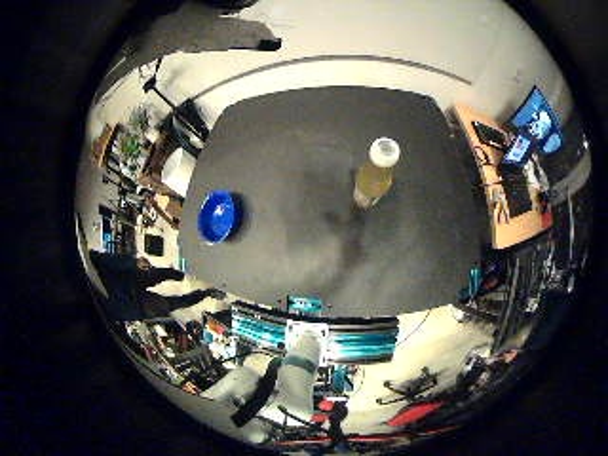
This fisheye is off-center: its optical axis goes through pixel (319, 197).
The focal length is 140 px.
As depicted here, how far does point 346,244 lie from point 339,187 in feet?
0.540

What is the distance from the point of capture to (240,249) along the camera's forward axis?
14.71 inches

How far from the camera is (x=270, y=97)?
2.094 feet

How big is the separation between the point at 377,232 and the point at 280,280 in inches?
11.64

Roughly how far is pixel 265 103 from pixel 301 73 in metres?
0.241

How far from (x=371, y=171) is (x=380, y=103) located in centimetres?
50.5

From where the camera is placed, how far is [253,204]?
425 millimetres

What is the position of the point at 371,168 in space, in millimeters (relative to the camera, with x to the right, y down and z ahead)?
(64, -40, 229)

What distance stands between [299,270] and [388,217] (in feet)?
0.929

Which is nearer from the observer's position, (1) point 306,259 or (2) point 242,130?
(1) point 306,259

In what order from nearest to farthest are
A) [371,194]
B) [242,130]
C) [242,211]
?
[371,194] < [242,211] < [242,130]

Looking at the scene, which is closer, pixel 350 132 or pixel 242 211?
pixel 242 211

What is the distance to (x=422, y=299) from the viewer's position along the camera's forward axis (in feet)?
0.942

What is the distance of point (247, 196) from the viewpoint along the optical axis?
0.436m

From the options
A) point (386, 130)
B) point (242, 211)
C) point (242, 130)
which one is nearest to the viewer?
point (242, 211)

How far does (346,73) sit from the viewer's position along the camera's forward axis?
0.566 metres

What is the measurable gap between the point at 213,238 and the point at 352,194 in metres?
0.459

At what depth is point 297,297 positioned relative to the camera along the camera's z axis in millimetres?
318

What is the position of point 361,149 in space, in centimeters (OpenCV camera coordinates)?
(9.9, -14.6, 46.6)

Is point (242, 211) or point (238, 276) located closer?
point (238, 276)

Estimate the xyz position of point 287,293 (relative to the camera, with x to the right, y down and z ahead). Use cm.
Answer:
(-12.0, 27.2, 32.3)

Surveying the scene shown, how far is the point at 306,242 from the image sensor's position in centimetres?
37.2

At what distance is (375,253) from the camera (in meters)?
0.348
